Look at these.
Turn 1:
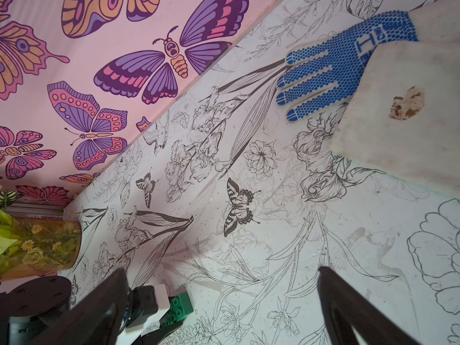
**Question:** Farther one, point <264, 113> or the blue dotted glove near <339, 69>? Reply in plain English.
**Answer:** My answer is point <264, 113>.

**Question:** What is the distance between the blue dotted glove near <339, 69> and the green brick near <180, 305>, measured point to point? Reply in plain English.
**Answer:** It's about 41.4cm.

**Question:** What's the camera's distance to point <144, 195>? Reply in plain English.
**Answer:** Its depth is about 47.2cm.

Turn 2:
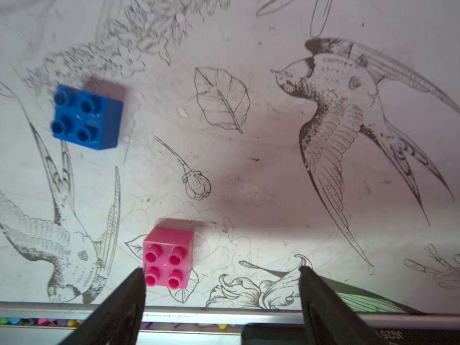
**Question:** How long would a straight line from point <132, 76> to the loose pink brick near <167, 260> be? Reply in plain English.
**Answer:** About 11.9cm, straight-line.

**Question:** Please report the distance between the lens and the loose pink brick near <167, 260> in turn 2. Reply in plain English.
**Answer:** The camera is 12.9cm from the loose pink brick near <167, 260> in turn 2.

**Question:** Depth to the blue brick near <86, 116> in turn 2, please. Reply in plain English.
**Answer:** Approximately 11.6cm.

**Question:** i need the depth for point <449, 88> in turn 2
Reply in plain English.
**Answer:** The depth is 13.0cm.

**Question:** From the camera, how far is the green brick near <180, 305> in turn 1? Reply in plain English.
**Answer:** 32.3cm from the camera.

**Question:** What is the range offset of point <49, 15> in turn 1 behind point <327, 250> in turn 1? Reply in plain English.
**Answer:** Point <49, 15> in turn 1 sits 6.5cm further back.

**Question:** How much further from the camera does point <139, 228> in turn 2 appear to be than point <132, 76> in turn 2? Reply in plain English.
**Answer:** Roughly 2.0cm.

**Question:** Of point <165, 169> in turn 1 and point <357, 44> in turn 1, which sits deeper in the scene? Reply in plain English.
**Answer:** I'd go with point <165, 169> in turn 1.

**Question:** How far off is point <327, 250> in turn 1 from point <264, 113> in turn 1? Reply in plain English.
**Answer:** Around 20.9cm.

